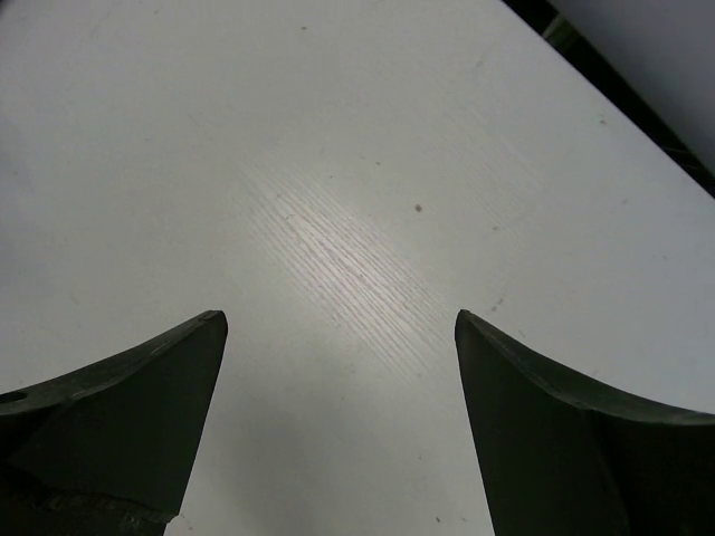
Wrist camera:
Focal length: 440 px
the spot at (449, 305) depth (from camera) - 0.389 m
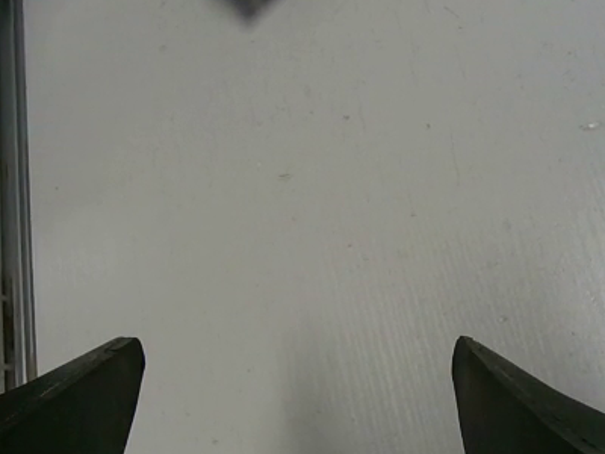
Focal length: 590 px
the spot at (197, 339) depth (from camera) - 0.322 m
